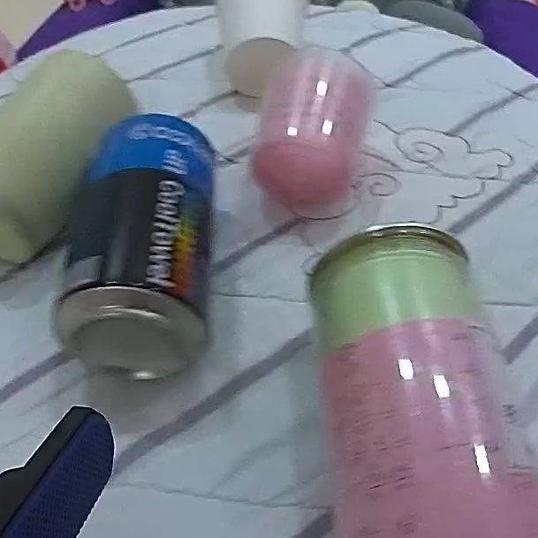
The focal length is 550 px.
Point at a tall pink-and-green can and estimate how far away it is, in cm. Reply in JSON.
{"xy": [425, 432], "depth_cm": 14.5}
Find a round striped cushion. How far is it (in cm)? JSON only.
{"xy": [188, 521], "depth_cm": 18.0}
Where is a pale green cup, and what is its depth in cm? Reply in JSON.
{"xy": [37, 155], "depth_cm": 23.5}
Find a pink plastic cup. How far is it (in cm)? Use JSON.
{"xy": [310, 128], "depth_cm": 26.2}
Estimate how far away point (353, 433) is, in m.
0.156
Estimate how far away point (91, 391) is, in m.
0.212
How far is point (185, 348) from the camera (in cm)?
20.3
